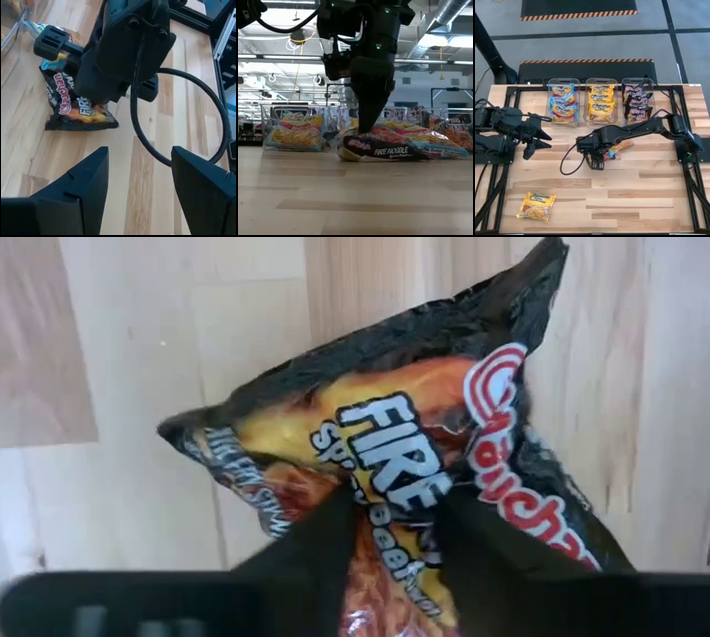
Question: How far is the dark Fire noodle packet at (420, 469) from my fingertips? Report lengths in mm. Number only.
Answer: 20

